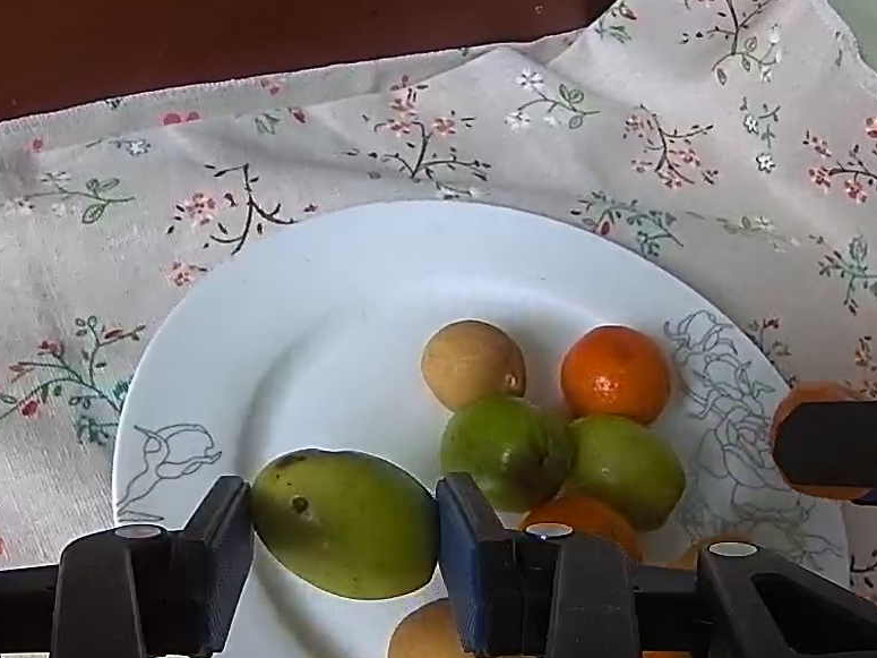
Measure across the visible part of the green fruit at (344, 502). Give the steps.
True span ≈ 2.5 cm
Edge pixels: (344, 451), (344, 596)
Span in the image = 596 − 451 = 145 px
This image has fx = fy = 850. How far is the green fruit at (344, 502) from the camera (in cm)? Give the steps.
Distance from the camera = focal length × true span / span in the image = 850 × 2.5 / 145 = 14.7 cm
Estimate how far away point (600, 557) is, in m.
0.10
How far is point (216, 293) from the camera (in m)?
0.23
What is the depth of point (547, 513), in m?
0.19
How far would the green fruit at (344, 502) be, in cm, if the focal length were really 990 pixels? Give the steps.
Distance from the camera = focal length × true span / span in the image = 990 × 2.5 / 145 = 17.1 cm
